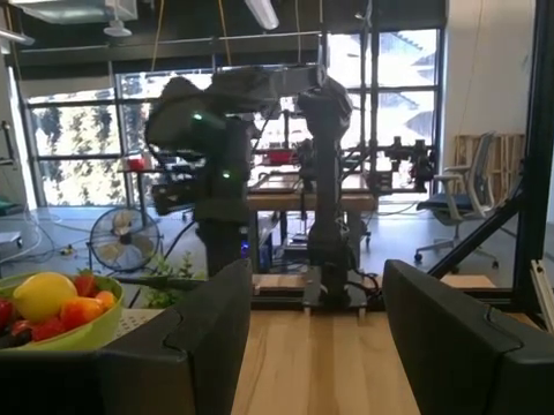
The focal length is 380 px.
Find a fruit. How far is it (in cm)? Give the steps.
Pixel: (45, 296)
Endpoints: (28, 276), (57, 312)
Size in the image = sqrt((57 - 28)**2 + (312 - 276)**2) = 46 px
Physical size ~ 3.9 cm
Distance from the camera = focal length * physical size / size in the image = 380 * 3.9 / 46 = 32.2 cm
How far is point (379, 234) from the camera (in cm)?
386.6
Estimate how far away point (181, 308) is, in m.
0.07
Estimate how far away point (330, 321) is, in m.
0.70
